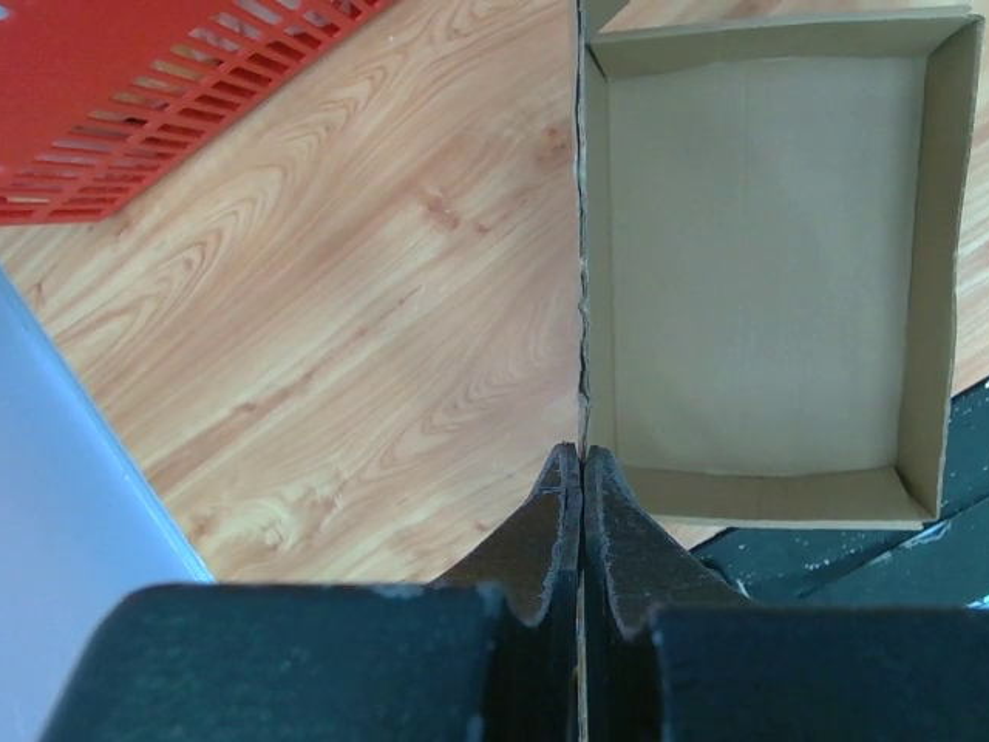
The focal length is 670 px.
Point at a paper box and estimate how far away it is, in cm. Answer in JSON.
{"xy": [767, 263], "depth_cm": 40.6}
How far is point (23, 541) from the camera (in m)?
0.47
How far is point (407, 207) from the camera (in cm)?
45.5
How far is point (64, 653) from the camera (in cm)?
45.3
